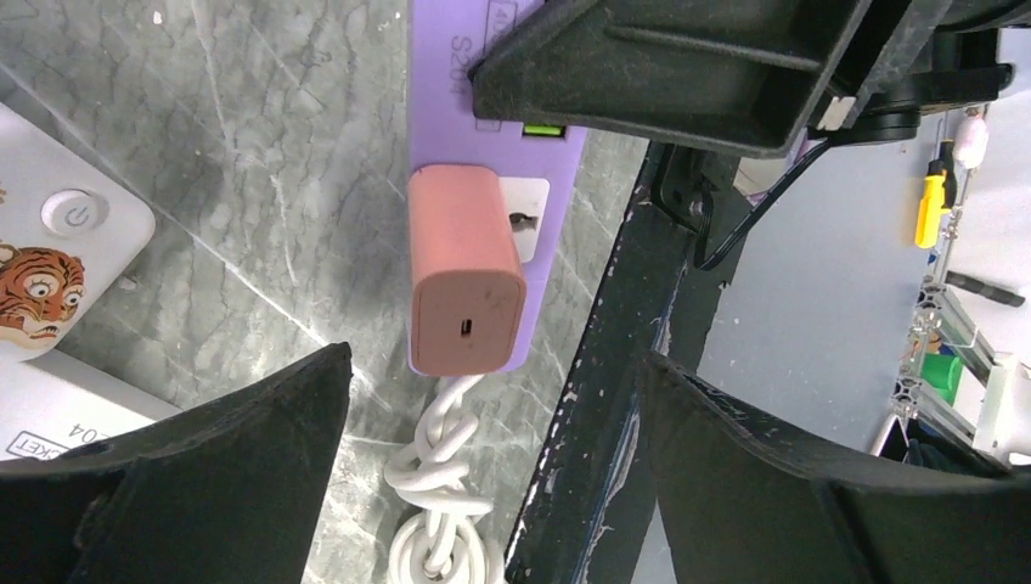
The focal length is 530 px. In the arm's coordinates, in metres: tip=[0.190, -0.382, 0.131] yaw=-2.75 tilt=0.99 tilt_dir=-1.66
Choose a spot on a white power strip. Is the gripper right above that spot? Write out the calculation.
White power strip: pixel (69, 406)
Going straight down, the gripper lands at: (492, 356)
Error right in the picture ≈ -0.103 m
Error up in the picture ≈ -0.020 m
Picture right, in the arm's axes = (cos(yaw), sin(yaw)) = (cos(-2.75), sin(-2.75)) = (-0.924, -0.382)
Picture up, in the arm's axes = (-sin(yaw), cos(yaw)) = (0.382, -0.924)
Move = error right × picture right + error up × picture up = -0.103 × (-0.924, -0.382) + (-0.020) × (0.382, -0.924) = (0.088, 0.058) m
New position = tip + move = (0.190, -0.382) + (0.088, 0.058) = (0.278, -0.324) m
Distance to move = √(0.088² + 0.058²) = 0.105 m
Lined up (within 0.02 m)? 0.105 ≥ 0.02, so no
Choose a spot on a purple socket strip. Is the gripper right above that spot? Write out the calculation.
Purple socket strip: pixel (456, 24)
Going straight down, the gripper lands at: (492, 356)
Error right in the picture ≈ -0.021 m
Error up in the picture ≈ 0.080 m
Picture right, in the arm's axes = (cos(yaw), sin(yaw)) = (cos(-2.75), sin(-2.75)) = (-0.924, -0.382)
Picture up, in the arm's axes = (-sin(yaw), cos(yaw)) = (0.382, -0.924)
Move = error right × picture right + error up × picture up = -0.021 × (-0.924, -0.382) + 0.080 × (0.382, -0.924) = (0.050, -0.066) m
New position = tip + move = (0.190, -0.382) + (0.050, -0.066) = (0.240, -0.448) m
Distance to move = √(0.050² + (-0.066)²) = 0.083 m
Lined up (within 0.02 m)? 0.083 ≥ 0.02, so no
